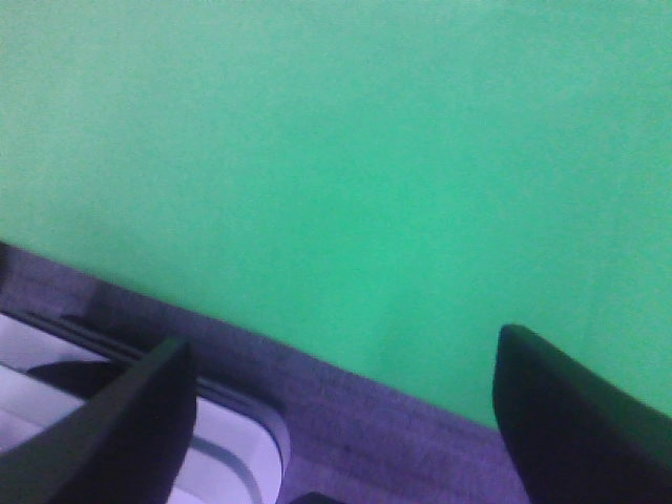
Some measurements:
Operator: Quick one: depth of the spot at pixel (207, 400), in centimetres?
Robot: The spot at pixel (207, 400) sits about 28.1 cm away.
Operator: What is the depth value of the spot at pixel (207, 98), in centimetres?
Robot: I'd estimate 31.8 cm.
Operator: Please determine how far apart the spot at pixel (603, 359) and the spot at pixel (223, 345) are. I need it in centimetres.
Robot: Approximately 21.1 cm.
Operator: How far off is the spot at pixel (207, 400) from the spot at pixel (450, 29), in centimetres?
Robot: About 25.5 cm, straight-line.
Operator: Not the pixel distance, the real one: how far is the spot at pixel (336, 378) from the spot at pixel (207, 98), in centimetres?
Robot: The distance is about 18.2 cm.
